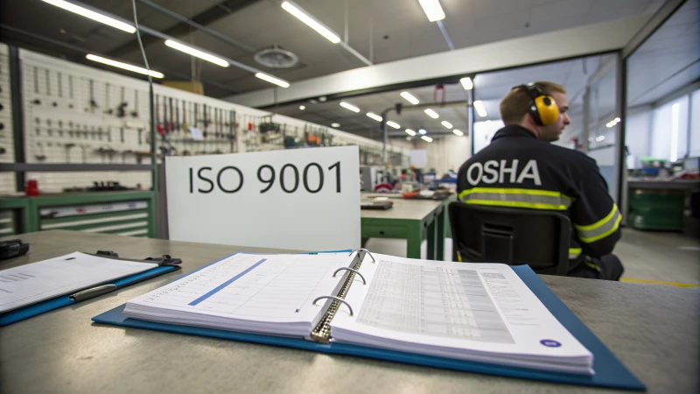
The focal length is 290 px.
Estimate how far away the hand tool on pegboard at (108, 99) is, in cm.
317.0
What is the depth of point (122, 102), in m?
3.291
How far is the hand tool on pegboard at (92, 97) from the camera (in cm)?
303.9
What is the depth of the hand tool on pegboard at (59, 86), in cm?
277.9
